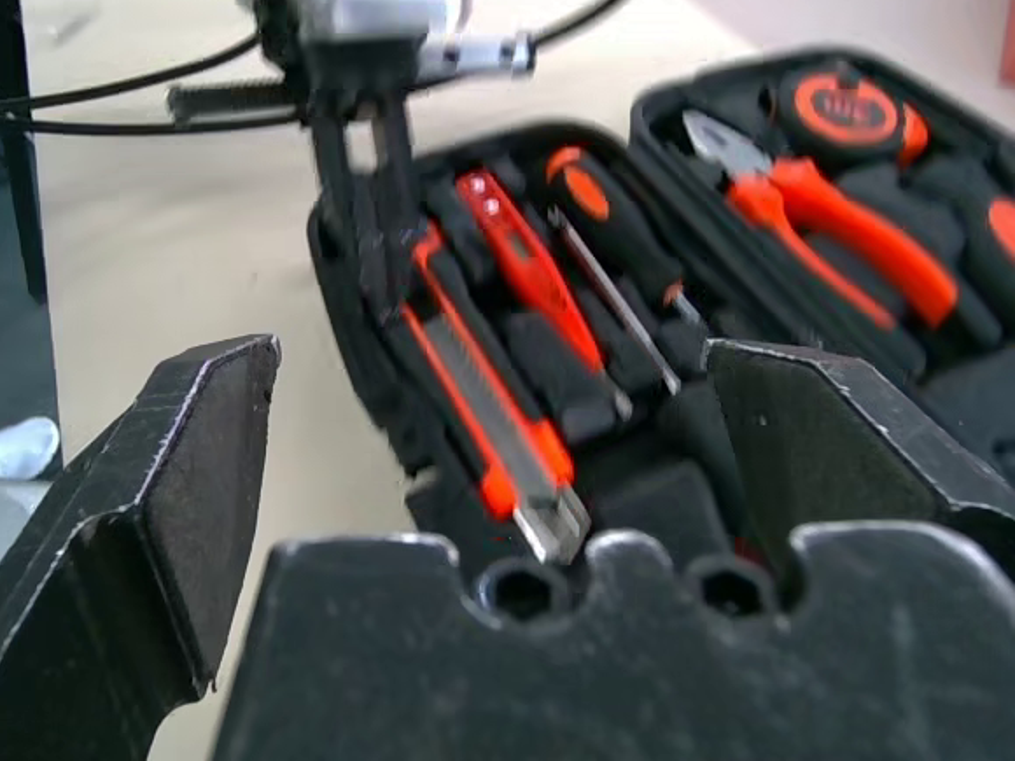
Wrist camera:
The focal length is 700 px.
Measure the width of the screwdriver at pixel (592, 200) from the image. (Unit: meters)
About 0.021 meters across.
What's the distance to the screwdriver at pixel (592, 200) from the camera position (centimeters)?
I'd estimate 27.9 centimeters.
